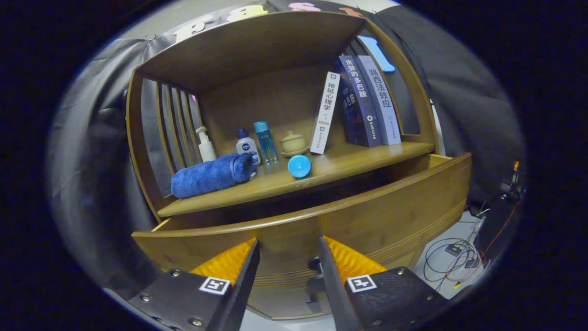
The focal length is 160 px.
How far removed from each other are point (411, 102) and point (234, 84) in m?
0.817

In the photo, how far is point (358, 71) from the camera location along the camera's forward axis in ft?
0.968

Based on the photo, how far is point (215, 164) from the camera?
0.274 meters

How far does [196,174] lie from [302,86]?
0.469 metres

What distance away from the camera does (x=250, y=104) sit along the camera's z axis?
521 mm

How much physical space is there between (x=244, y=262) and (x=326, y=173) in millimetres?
161

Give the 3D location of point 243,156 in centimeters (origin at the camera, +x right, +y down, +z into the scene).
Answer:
(-10.1, -2.2, 31.6)

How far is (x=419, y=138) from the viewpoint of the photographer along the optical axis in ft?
0.807

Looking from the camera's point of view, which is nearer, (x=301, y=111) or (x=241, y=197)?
(x=241, y=197)

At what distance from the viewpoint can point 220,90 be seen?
0.503 m

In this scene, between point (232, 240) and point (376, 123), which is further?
point (376, 123)

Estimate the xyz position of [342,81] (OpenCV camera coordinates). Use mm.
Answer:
(123, -246, 354)

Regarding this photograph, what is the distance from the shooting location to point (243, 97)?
20.25 inches

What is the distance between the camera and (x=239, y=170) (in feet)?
0.884

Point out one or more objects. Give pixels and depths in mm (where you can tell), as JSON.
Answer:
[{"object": "lidded ceramic cup", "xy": [292, 142], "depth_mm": 442}, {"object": "rolled blue towel", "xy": [211, 175], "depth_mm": 263}, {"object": "blue ball", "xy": [299, 166], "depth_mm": 212}, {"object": "clear blue bottle", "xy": [265, 141]}, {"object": "countertop", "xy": [367, 158], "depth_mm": 235}, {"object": "wooden drawer", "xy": [377, 211], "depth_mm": 144}]

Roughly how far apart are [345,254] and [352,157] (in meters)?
0.200

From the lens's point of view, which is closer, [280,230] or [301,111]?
[280,230]

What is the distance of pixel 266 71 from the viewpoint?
49.0 centimetres
